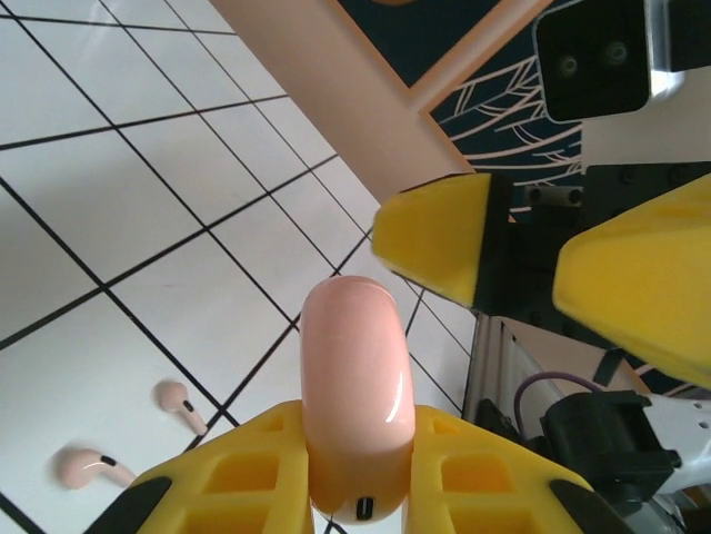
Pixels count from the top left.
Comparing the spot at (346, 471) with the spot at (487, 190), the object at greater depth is the spot at (487, 190).
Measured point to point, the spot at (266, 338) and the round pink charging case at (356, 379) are 26.0 centimetres apart.
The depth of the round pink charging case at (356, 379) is 7.2 centimetres.
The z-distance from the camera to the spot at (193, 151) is 37.6 centimetres.
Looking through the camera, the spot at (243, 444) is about 7.3 centimetres away.
